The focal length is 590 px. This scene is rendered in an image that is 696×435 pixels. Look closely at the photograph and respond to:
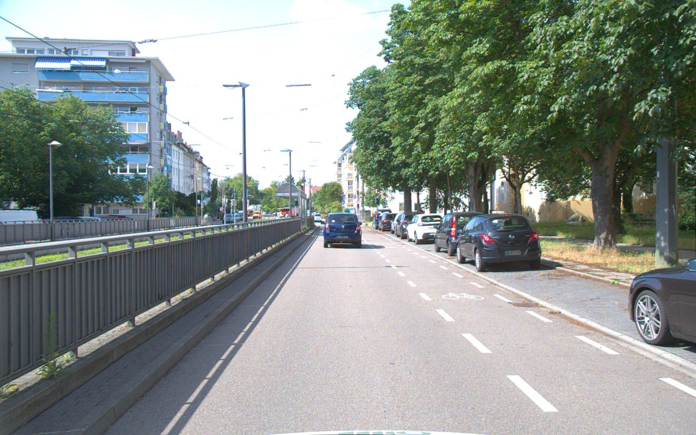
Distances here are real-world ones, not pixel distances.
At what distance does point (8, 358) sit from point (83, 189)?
5819 centimetres

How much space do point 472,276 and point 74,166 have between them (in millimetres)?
46963

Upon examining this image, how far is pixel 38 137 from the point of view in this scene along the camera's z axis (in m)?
47.2

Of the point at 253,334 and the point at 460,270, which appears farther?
the point at 460,270

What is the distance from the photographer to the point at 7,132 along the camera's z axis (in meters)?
42.1

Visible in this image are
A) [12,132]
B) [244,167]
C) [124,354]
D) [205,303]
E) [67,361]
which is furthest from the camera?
[12,132]

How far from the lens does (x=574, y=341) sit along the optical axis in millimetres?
7253

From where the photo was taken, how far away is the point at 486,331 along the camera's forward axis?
7938 millimetres

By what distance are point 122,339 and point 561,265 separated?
12587mm

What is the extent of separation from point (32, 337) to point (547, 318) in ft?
23.5

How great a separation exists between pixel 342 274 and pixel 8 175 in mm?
42785

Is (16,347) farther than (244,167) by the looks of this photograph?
No

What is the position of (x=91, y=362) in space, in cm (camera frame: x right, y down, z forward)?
(-224, 121, 499)

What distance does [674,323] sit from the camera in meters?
6.80

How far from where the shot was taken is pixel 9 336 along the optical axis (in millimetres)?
3944

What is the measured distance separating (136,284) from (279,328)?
2088 millimetres

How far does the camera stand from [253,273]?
13.3 meters

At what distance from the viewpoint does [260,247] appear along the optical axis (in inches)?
669

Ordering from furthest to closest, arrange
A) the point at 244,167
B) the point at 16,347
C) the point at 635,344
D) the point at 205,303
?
1. the point at 244,167
2. the point at 205,303
3. the point at 635,344
4. the point at 16,347

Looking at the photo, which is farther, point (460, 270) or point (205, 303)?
point (460, 270)

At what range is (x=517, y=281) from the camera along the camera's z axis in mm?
13423

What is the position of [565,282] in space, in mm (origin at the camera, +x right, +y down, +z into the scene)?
(4655, 1433, 12843)

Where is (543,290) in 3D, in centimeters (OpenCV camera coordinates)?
(385, 147, 1185)
